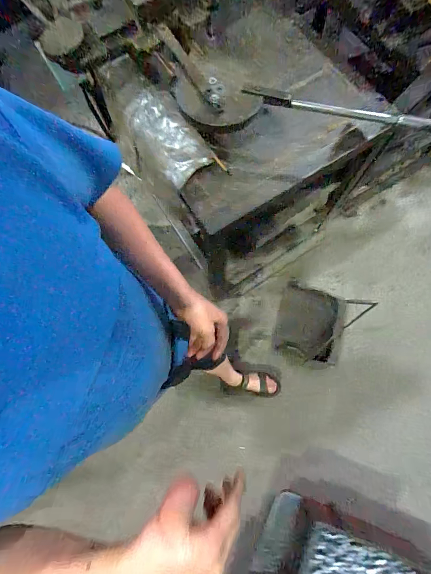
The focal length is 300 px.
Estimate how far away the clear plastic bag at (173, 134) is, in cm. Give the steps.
Endpoints: (130, 100), (190, 178)
Actual span: about 25.1 cm
Span in the image = sqrt((190 - 130)^2 + (178 - 100)^2) = 98 px
Distance = focal length * actual span / span in the image = 300 * 25.1 / 98 = 76.8 cm
